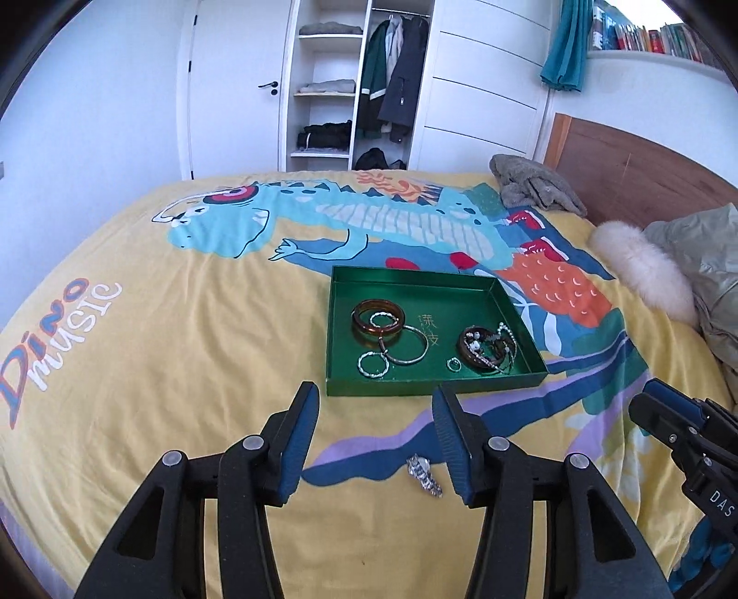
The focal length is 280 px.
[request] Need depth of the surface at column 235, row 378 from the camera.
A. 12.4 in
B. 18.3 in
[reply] A
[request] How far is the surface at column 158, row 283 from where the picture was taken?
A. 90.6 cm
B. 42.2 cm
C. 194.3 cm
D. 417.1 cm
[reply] B
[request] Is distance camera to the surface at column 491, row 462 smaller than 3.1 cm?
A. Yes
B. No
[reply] B
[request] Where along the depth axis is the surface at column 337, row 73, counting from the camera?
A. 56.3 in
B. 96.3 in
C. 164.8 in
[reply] A
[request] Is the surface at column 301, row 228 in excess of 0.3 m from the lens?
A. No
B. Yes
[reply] B
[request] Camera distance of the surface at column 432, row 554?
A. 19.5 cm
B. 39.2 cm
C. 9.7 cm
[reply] A
